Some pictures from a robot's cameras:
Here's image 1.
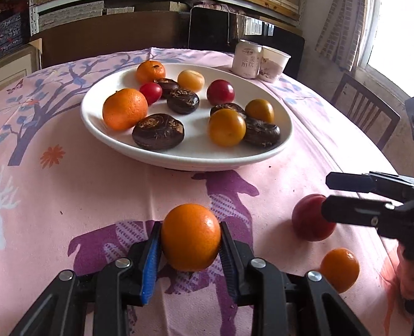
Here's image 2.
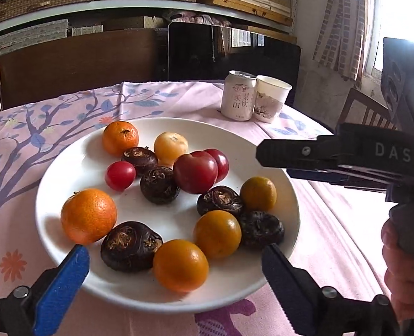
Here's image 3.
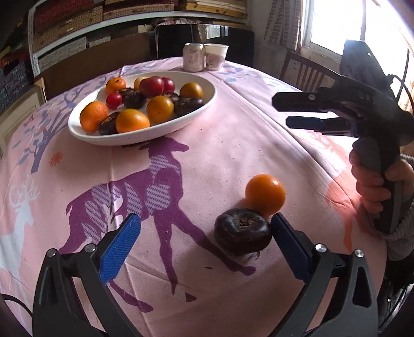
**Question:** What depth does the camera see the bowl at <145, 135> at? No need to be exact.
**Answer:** 16 centimetres.

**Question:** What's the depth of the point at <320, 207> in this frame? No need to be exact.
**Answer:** 14 centimetres.

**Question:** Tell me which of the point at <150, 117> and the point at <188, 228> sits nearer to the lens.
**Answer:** The point at <188, 228>.

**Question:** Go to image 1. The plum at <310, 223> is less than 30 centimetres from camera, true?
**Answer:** Yes.

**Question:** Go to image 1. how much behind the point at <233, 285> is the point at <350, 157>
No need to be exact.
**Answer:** 19 centimetres.

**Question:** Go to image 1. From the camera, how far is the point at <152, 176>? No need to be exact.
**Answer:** 16 centimetres.

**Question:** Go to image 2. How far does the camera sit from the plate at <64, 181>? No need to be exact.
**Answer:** 19 centimetres.

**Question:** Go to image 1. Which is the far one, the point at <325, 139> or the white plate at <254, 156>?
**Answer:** The point at <325, 139>.

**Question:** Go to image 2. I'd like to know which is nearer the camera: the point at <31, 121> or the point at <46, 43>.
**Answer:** The point at <31, 121>.

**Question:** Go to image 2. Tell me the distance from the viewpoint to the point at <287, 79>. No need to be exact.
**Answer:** 138 centimetres.

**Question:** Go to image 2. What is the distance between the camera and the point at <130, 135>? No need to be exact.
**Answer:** 24 centimetres.

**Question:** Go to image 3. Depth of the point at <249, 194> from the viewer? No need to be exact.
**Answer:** 13 centimetres.

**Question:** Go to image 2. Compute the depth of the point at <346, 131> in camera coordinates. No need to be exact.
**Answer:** 9 centimetres.

